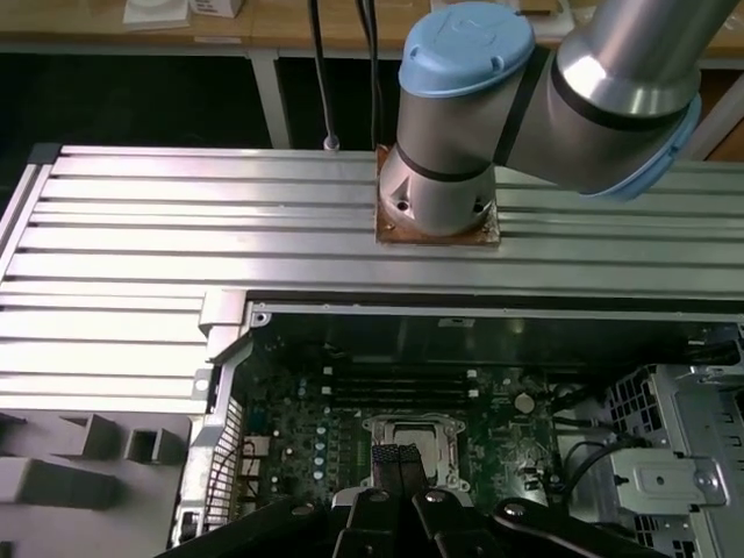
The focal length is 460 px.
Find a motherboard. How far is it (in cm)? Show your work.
Position in the image: (479, 424)
Endpoints: (245, 437), (553, 430)
Size in the image = sqrt((553 - 245)^2 + (437 - 430)^2) = 308 px
Actual size ≈ 30.2 cm
Distance from the camera = focal length * actual size / size in the image = 460 * 30.2 / 308 = 45.1 cm
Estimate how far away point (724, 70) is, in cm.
112.6
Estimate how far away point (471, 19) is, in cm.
42.4
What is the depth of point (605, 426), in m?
0.472
